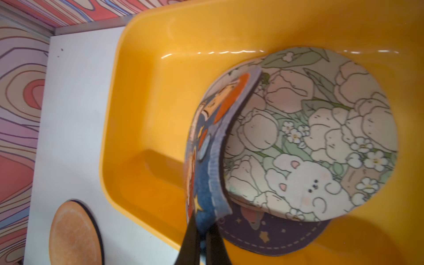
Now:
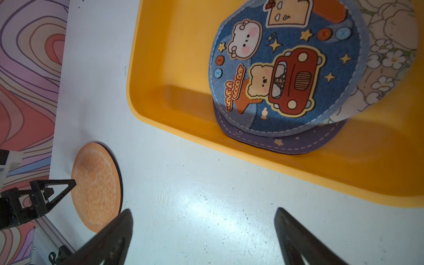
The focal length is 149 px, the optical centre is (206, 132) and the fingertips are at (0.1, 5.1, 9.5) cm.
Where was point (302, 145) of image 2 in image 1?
[289, 241]
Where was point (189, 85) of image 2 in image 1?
[168, 152]
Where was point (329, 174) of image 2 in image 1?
out of view
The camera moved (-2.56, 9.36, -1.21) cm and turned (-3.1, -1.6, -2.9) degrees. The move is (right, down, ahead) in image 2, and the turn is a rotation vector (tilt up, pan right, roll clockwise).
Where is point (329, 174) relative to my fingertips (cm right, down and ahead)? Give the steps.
Same point in image 1: out of view, so can't triangulate
Depth by eye ≈ 13.6 cm
Right of the camera ≈ 11.3 cm
Down from the camera ≈ 3.6 cm
Offset = (right, down, depth) - fingertips = (11.3, 3.6, 13.6) - (0.1, 5.1, 9.5) = (11.2, -1.5, 4.1) cm
Between the fingers? no
